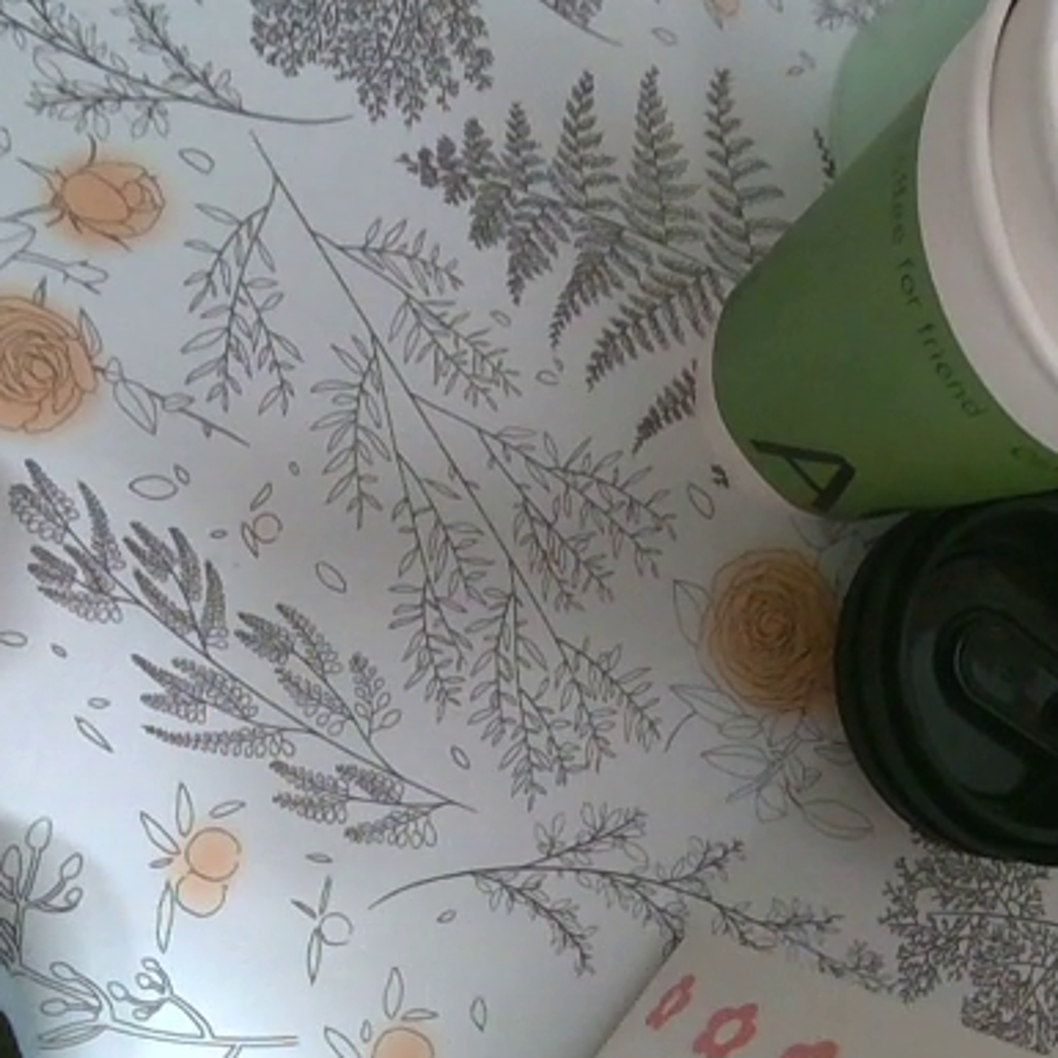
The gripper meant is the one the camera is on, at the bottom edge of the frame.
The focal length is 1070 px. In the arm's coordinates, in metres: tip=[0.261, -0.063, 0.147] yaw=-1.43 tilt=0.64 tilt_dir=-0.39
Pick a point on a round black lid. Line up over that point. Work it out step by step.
Round black lid: pixel (1023, 647)
Where the gripper would land: (307, 888)
Gap right in the image: about 0.168 m
Gap up in the image: about 0.052 m
Image right, in the arm's axes = (cos(yaw), sin(yaw)) = (cos(-1.43), sin(-1.43)) = (0.140, -0.990)
Image up, in the arm's axes = (-sin(yaw), cos(yaw)) = (0.990, 0.140)
Move = gap right * image right + gap up * image up = 0.168 * (0.140, -0.990) + 0.052 * (0.990, 0.140) = (0.075, -0.159) m
Target = tip + move = (0.261, -0.063) + (0.075, -0.159) = (0.336, -0.222) m
Length of the move = sqrt(0.075^2 + (-0.159)^2) = 0.176 m
Lined up to begin with (within 0.02 m)? 0.176 >= 0.02, so no
